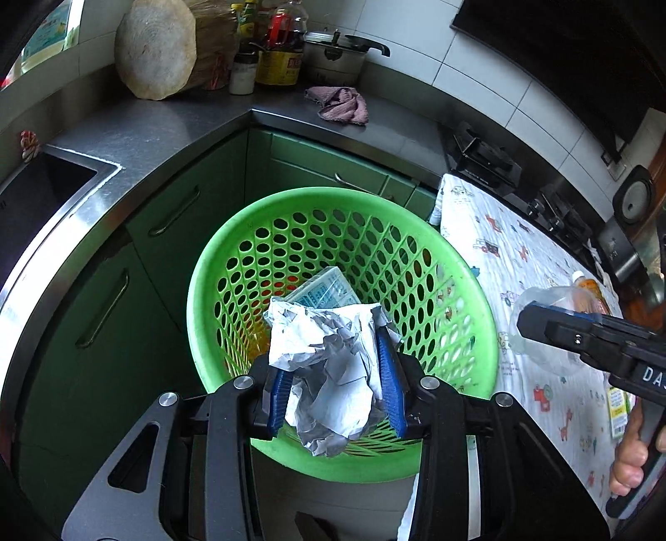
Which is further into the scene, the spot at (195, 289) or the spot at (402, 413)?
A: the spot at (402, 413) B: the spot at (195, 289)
B
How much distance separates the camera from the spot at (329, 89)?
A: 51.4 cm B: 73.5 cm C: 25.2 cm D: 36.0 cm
A
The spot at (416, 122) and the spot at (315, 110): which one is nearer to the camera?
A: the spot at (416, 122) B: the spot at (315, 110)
B
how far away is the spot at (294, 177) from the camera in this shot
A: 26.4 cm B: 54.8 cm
B
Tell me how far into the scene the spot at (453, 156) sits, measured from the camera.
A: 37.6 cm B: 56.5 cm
B
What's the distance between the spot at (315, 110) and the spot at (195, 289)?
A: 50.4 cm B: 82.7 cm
A
